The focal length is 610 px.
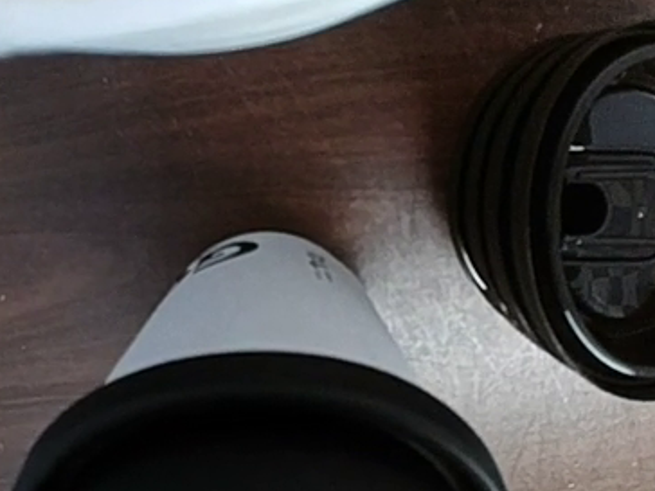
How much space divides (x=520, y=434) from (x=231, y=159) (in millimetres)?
144

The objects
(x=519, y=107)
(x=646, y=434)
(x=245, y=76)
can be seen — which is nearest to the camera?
(x=519, y=107)

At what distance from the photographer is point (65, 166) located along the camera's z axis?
17.1cm

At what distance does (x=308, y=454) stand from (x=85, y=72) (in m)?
0.137

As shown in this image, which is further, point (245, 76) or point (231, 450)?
point (245, 76)

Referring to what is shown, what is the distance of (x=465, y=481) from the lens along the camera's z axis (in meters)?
0.081

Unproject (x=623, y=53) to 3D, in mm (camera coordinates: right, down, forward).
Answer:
(64, -42, 116)

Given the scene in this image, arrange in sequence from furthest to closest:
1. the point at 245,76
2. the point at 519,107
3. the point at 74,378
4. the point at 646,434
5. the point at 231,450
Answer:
the point at 646,434
the point at 74,378
the point at 245,76
the point at 519,107
the point at 231,450

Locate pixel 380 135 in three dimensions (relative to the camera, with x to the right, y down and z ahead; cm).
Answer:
(1.6, -3.2, 17.6)

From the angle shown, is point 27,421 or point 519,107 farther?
point 27,421

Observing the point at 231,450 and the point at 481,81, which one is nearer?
the point at 231,450

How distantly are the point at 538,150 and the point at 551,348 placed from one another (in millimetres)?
46

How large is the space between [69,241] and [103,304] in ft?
0.077

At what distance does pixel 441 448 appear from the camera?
7.9 cm

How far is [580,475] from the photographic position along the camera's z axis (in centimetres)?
22.3

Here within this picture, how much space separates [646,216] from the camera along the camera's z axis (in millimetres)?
141

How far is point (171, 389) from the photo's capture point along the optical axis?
7.3cm

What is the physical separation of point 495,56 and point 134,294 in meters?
0.134

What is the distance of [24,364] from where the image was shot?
0.190 meters

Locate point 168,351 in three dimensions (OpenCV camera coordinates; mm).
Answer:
(-26, 17, 94)

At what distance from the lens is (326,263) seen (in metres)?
0.163

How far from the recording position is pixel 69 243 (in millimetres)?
178

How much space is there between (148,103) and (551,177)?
0.112 m
